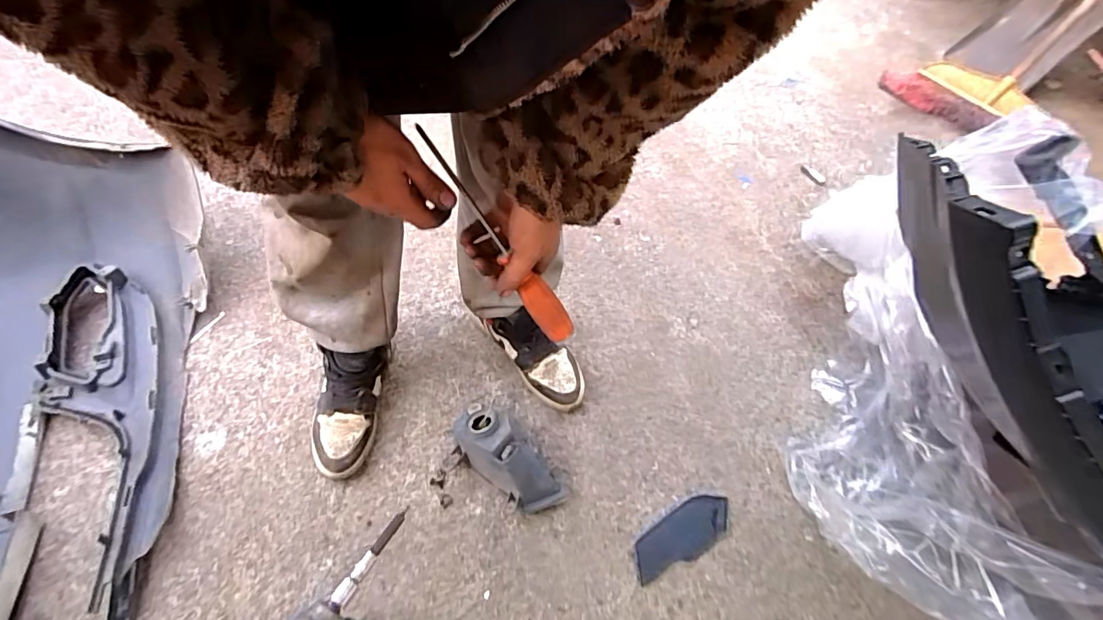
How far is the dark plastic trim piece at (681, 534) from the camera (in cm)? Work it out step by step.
Endpoints: (635, 564), (729, 506)
Physical span ≈ 16.9 cm
Span in the image = √((729 − 635)² + (564 − 506)²) = 110 px
Focal length ≈ 520 px
Distance from the camera = focal length × physical span / span in the image = 520 × 16.9 / 110 = 79.9 cm
